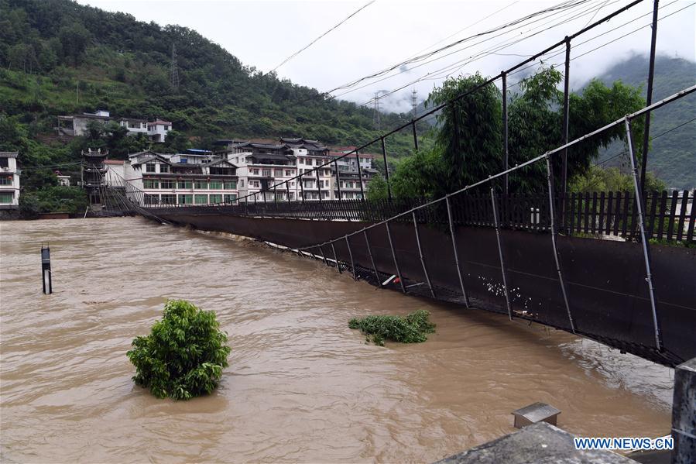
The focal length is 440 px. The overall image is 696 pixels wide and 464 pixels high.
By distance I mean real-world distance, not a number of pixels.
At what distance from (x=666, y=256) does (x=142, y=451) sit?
584cm

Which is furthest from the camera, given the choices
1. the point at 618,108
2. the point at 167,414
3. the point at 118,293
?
the point at 118,293

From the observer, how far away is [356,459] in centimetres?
411

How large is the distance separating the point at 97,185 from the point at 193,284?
148ft

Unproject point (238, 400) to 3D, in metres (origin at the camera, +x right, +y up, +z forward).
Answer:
(-1.33, -2.04, 5.27)

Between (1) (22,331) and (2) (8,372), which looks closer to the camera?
(2) (8,372)

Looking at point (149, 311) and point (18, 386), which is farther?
point (149, 311)

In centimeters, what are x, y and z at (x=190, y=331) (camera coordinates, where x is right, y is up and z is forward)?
(-191, -120, 530)

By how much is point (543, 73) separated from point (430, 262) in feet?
15.7

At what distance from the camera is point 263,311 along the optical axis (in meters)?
9.74

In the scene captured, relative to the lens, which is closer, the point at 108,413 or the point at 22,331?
the point at 108,413

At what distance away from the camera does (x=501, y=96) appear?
8984 millimetres

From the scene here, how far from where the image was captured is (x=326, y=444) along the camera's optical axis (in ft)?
14.2

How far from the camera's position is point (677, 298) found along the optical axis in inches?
186

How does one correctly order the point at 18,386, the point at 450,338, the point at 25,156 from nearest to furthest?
the point at 18,386, the point at 450,338, the point at 25,156

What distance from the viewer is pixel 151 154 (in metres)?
48.8

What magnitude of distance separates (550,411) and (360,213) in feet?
27.3

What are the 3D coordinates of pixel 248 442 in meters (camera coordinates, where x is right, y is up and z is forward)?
(-1.00, -2.12, 4.39)

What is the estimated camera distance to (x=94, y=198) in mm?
50688

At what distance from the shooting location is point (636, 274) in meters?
5.19

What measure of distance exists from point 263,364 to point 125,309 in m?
5.17

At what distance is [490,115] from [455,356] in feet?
15.7

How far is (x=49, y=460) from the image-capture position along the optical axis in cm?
415
